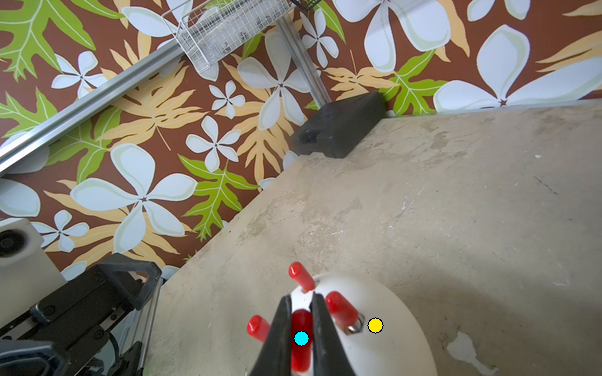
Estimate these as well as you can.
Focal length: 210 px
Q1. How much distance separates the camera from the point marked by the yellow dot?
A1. Approximately 12.3 cm.

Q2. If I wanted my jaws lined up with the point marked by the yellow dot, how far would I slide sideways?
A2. 4.3 cm right.

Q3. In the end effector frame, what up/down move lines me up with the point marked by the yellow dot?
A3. 3.4 cm down.

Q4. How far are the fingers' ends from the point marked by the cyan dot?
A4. Approximately 1.6 cm.

